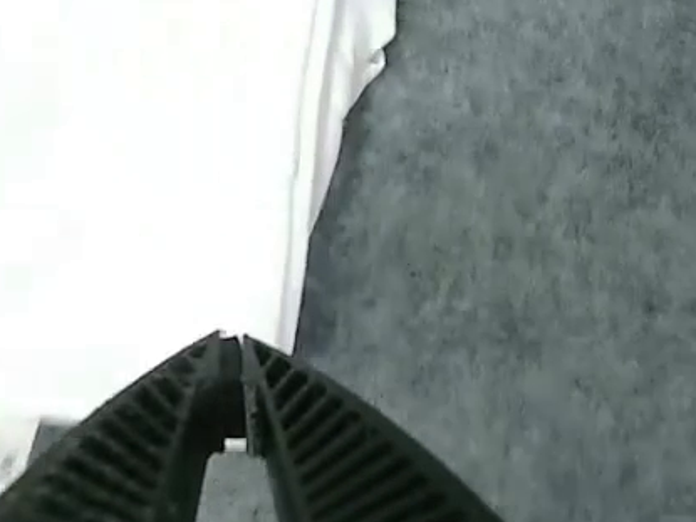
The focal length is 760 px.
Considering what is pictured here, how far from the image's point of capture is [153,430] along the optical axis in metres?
0.103

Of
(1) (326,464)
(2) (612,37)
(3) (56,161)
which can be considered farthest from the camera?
(2) (612,37)

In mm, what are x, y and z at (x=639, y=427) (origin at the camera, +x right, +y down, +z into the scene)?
(76, 43, 206)

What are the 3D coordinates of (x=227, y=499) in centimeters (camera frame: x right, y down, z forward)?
(-2.9, 5.8, 18.4)

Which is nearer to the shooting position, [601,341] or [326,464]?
[326,464]

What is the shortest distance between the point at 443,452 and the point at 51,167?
11.7 cm

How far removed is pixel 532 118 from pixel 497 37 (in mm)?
21

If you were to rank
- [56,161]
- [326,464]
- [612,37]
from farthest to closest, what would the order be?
1. [612,37]
2. [56,161]
3. [326,464]

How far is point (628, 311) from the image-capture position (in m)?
0.202

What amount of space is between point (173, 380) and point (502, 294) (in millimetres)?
103

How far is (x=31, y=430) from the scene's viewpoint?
16.9 cm

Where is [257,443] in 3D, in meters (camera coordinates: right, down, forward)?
(-0.014, 0.028, 0.117)

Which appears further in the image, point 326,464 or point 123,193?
point 123,193

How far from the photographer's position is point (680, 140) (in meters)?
0.200

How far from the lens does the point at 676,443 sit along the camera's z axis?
20.9 centimetres

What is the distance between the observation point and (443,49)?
0.604ft

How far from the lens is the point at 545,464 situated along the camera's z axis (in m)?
0.201

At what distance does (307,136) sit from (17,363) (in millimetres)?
83

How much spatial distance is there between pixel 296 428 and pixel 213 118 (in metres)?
0.089

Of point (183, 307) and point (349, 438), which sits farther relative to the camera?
point (183, 307)

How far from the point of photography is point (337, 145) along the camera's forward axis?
0.173 m

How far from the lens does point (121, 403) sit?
0.107m
